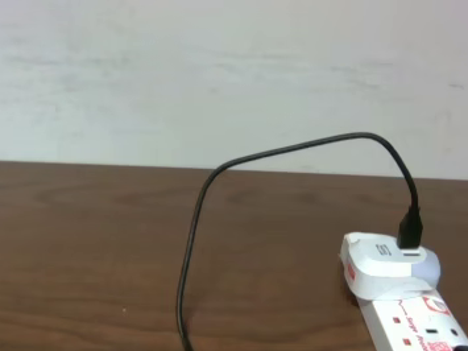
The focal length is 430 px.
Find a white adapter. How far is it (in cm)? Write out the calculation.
Pixel: (392, 275)
Edge pixels: (374, 345), (451, 314)
Size in pixels = sqrt((451 - 374)**2 + (345 - 314)**2) = 83 px
True size ~ 6.2 cm
Distance = focal length * true size / size in pixels = 430 * 6.2 / 83 = 32.1 cm
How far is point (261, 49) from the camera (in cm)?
53.0
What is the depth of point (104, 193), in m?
0.540
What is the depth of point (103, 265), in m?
0.409
